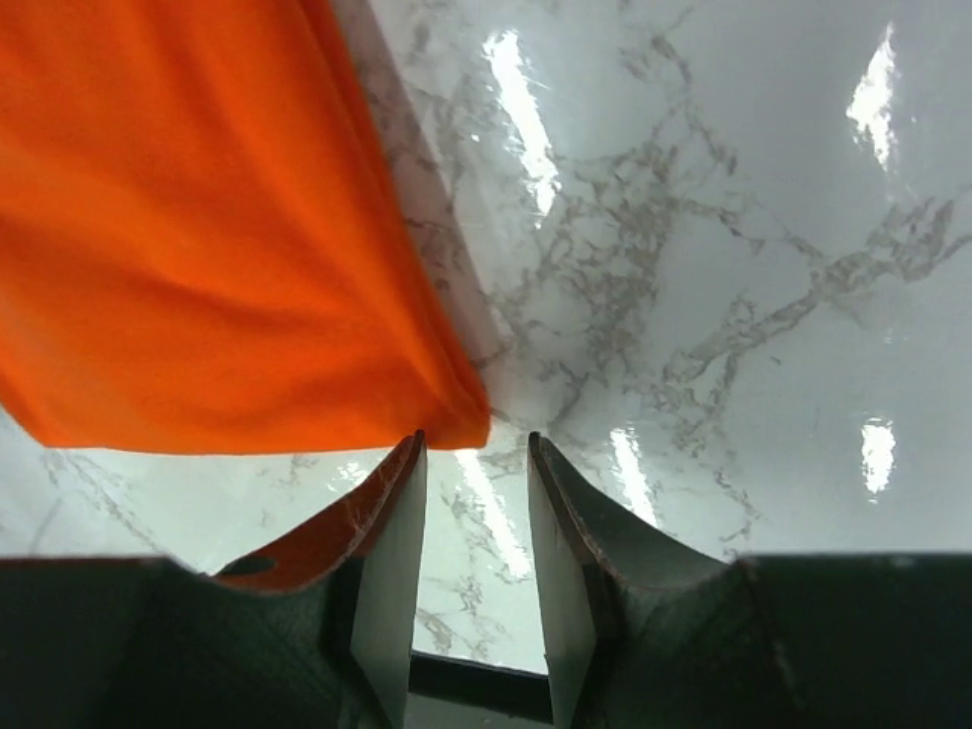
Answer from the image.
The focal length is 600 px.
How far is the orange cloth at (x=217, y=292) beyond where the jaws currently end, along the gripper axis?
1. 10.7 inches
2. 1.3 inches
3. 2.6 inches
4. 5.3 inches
2
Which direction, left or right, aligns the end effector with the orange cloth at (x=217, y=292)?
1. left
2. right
1
